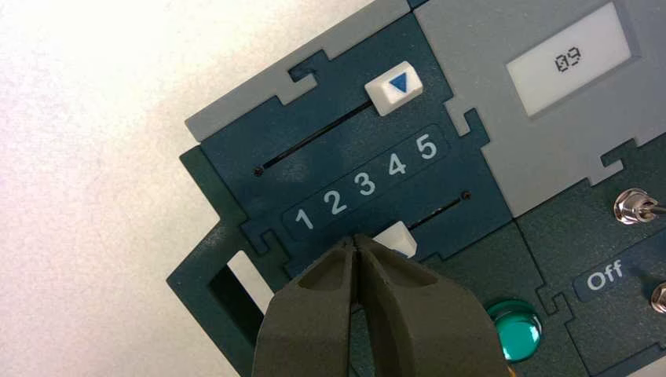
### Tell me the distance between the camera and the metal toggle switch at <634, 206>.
approximately 15.0 centimetres

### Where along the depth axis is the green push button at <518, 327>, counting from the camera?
approximately 15.6 centimetres

